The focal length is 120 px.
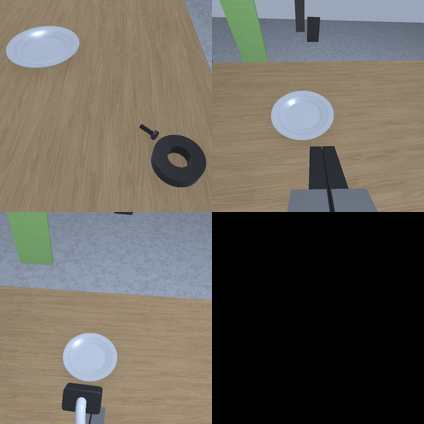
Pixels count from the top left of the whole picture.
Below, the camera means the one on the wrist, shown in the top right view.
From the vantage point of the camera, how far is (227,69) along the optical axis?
0.435 meters

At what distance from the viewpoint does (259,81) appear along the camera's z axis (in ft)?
1.328

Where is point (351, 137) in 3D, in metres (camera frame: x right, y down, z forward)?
(0.078, 0.074, 0.296)

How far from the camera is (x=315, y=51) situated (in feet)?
8.112

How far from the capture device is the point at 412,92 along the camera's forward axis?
1.396ft

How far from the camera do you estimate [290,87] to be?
396 mm

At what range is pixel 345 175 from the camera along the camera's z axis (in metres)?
0.240

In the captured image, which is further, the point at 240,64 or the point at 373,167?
the point at 240,64

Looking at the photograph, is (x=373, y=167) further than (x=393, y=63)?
No

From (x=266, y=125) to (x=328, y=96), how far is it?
195 millimetres

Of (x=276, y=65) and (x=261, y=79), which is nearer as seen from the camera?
(x=261, y=79)

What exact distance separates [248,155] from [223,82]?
0.284 meters

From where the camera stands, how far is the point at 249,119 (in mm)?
303

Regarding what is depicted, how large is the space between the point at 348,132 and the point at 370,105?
124 mm

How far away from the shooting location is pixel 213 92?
0.356 metres

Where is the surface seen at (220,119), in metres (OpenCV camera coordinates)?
(-0.244, 0.033, 0.297)

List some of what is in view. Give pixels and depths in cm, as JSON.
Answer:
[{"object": "plate", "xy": [302, 115], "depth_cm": 32.1}]

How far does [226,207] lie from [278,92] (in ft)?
0.917
